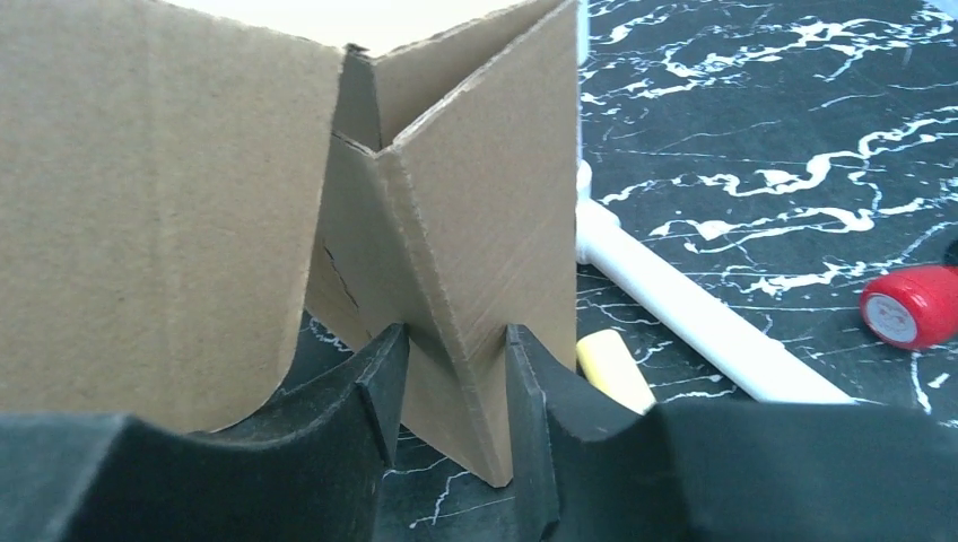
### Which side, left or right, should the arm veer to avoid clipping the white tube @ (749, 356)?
left

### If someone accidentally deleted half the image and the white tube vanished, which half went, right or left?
right

